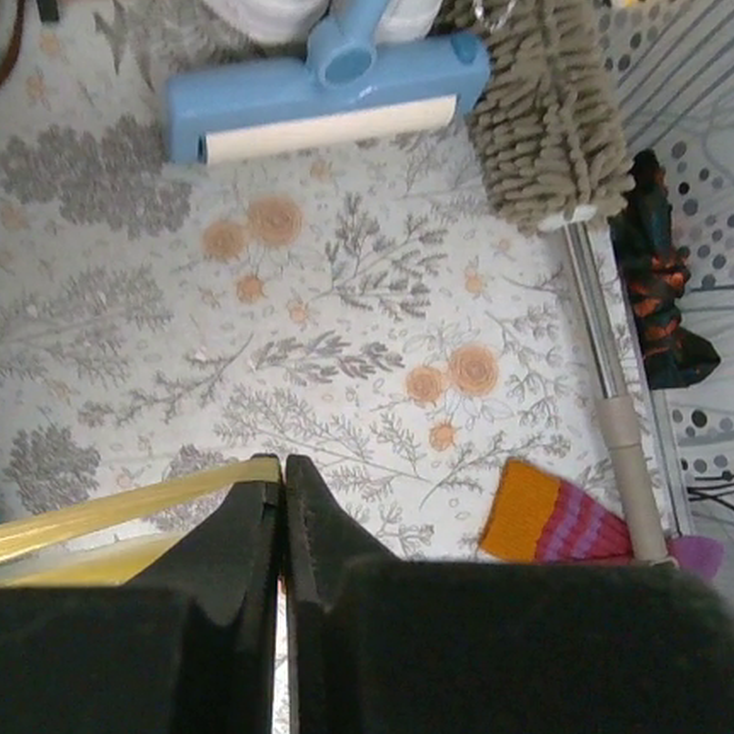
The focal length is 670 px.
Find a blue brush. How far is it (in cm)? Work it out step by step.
Pixel: (355, 89)
Endpoints: (167, 85), (473, 35)
Size in pixels = sqrt((473 - 167)**2 + (85 - 35)**2) = 310 px
Physical size ~ 20.8 cm
Depth = focal length * physical size / size in pixels = 670 * 20.8 / 310 = 45.0 cm
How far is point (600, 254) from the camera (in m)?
0.52
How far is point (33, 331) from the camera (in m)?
0.43
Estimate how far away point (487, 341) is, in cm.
49.2
